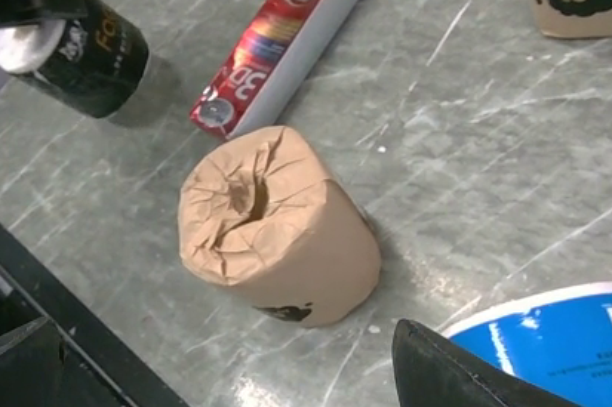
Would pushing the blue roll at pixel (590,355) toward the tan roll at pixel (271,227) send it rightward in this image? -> No.
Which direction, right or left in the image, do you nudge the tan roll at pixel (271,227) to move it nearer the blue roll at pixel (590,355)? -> Right.
